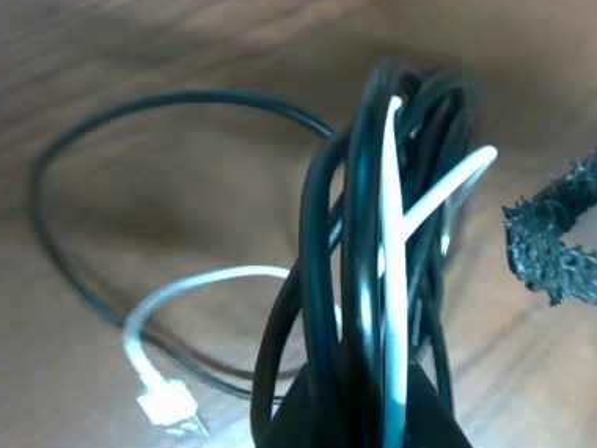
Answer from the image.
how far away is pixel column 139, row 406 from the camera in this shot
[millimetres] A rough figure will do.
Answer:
Maybe 279 millimetres.
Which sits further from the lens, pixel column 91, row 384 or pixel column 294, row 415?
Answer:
Pixel column 91, row 384, it's more distant.
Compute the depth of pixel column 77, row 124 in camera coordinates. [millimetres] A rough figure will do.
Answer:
I'd estimate 303 millimetres.
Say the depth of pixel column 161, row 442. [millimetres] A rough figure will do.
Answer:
Close to 277 millimetres.
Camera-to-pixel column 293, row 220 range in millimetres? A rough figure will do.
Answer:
Roughly 318 millimetres from the viewpoint.
